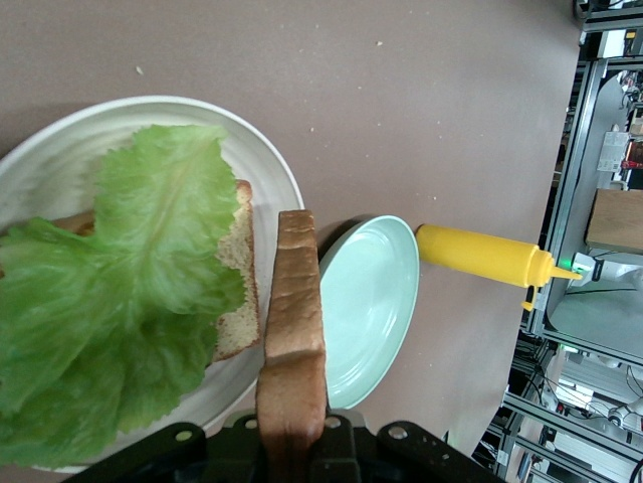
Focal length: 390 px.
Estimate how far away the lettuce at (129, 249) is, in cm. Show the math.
Actual size ≈ 14.1 cm
Opposite edges: (129, 141), (129, 431)
Apparent size = 431 − 141 = 290 px
Distance = focal length × actual size ÷ apparent size = 390 × 14.1 ÷ 290 = 19.0 cm
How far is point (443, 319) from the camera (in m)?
0.65
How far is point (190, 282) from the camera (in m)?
0.20
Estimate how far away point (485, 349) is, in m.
0.96
